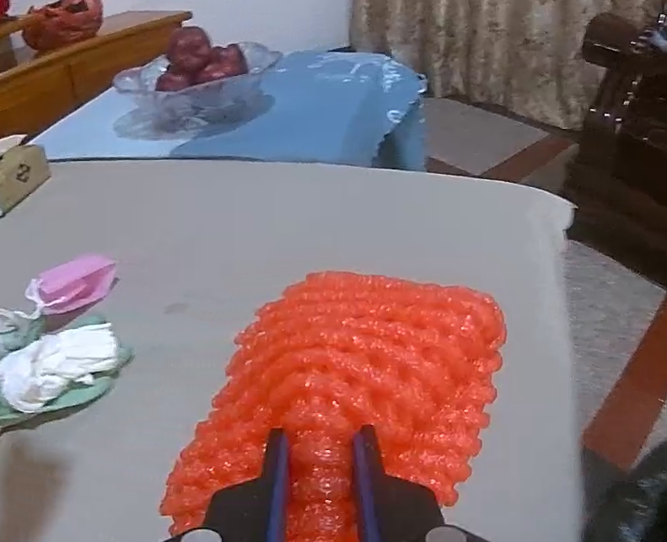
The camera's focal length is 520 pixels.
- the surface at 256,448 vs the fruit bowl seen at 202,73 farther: fruit bowl seen at 202,73
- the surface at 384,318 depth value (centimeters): 14.3
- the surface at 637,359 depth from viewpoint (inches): 39.0
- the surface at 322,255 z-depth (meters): 0.475
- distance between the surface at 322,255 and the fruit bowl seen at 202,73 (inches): 16.6
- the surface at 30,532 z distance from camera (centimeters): 25.6
